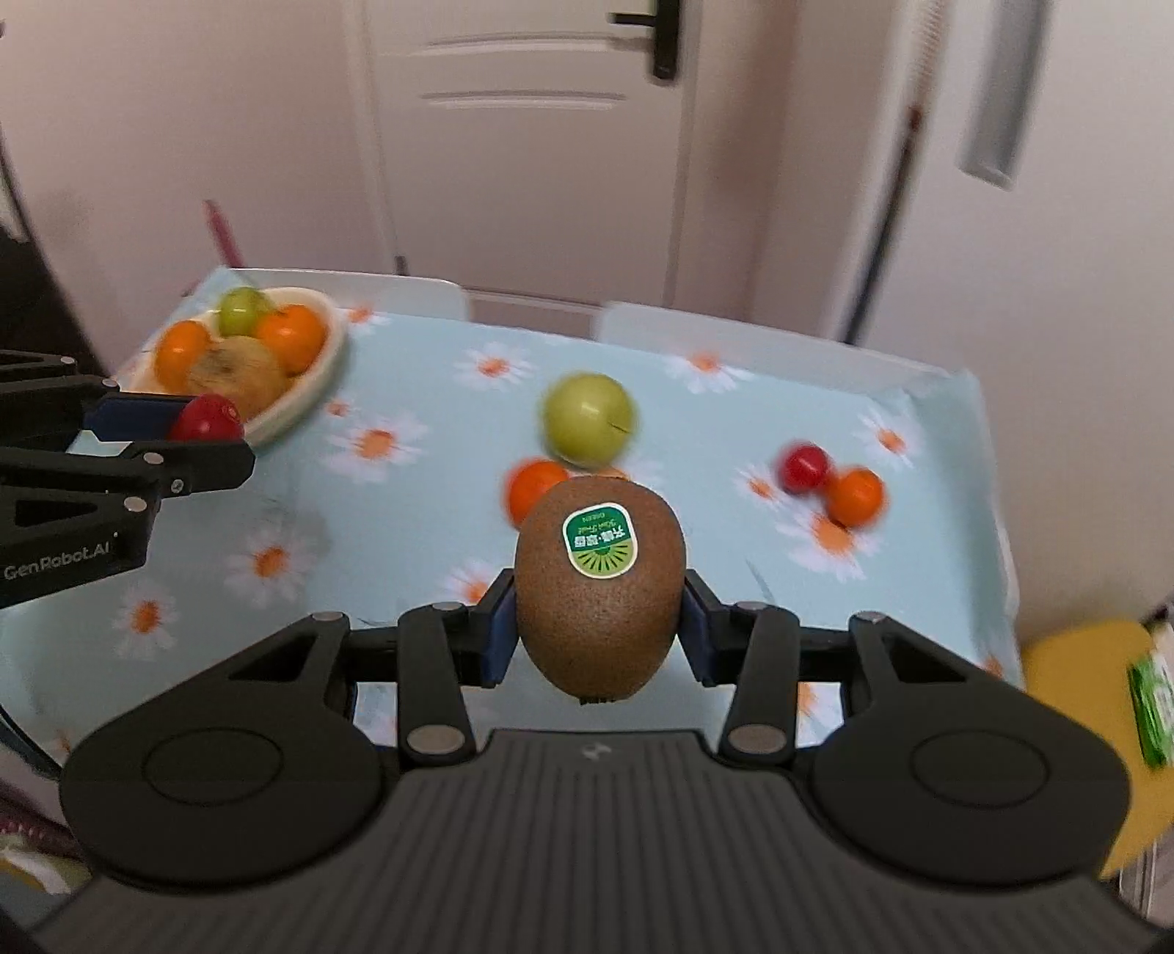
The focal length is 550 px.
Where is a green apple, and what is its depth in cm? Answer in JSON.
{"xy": [587, 420], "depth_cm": 29.7}
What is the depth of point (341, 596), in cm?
26.2
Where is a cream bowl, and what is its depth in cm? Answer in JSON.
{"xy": [322, 374], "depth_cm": 34.1}
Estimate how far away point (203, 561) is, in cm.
26.8
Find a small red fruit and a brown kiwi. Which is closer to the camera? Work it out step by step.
Small red fruit: pixel (803, 467), depth ≈ 30.4 cm
Brown kiwi: pixel (600, 595), depth ≈ 11.9 cm
Compare the depths: 11.9 < 30.4
Closer: brown kiwi
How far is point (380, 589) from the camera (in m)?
0.27
